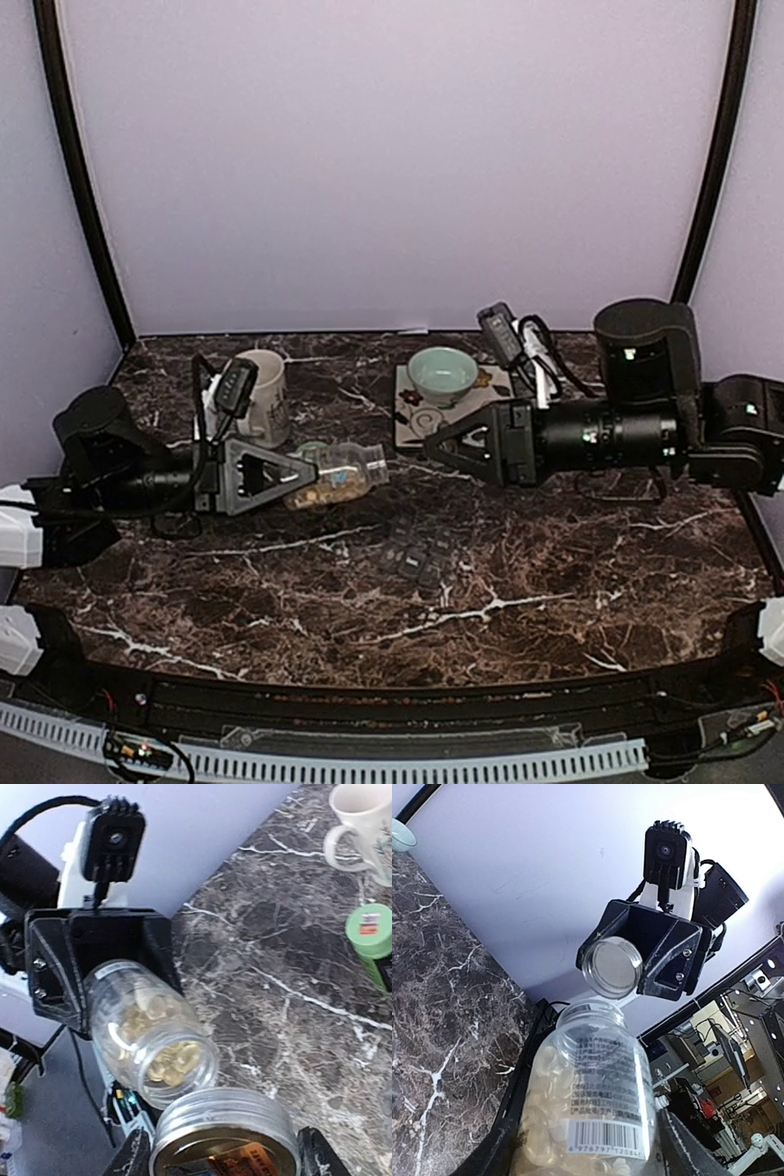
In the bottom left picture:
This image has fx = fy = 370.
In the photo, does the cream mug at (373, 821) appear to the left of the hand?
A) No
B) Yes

A

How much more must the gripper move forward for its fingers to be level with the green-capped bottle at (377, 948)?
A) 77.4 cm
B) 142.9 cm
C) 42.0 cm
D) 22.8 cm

D

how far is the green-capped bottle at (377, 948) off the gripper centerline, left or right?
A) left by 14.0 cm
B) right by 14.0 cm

B

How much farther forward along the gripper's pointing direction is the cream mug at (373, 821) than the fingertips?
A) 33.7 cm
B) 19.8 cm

A

